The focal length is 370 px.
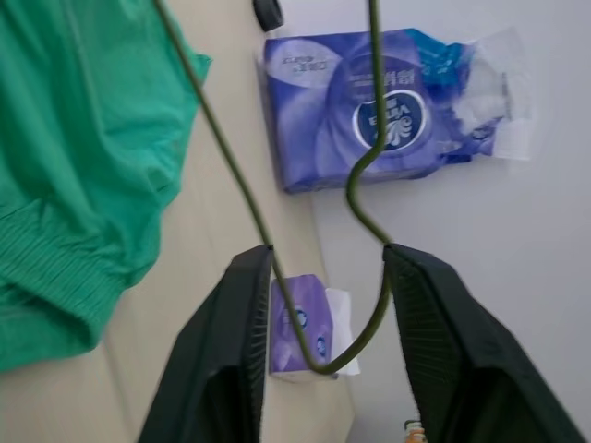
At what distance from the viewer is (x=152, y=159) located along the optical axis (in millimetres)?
266

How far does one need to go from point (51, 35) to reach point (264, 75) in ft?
1.398

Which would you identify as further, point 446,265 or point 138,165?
point 138,165

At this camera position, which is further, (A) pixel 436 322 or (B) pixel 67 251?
(B) pixel 67 251

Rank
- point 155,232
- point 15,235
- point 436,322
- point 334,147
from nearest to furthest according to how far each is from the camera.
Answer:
point 436,322 < point 15,235 < point 155,232 < point 334,147

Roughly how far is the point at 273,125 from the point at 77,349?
451 millimetres

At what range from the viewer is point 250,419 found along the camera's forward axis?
0.217ft

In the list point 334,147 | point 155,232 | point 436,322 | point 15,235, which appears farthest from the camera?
point 334,147

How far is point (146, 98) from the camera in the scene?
28.3cm

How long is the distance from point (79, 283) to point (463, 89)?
658 mm

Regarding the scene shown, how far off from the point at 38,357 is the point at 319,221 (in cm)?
58.3

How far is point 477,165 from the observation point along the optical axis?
64.2 cm

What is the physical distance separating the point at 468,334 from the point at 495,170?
26.31 inches

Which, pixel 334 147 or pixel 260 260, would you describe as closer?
pixel 260 260

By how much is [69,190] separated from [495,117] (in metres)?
0.663

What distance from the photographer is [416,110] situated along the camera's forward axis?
1.930 feet

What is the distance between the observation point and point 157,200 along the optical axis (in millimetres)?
243

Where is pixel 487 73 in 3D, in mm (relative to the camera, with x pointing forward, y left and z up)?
(625, -338, 257)

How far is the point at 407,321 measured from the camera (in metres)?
0.084

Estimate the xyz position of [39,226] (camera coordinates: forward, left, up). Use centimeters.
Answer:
(16.9, 11.8, -0.2)

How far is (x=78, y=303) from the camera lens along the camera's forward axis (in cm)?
17.3

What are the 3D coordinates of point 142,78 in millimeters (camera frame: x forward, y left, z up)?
(281, 116, 111)

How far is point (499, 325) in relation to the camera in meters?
0.065
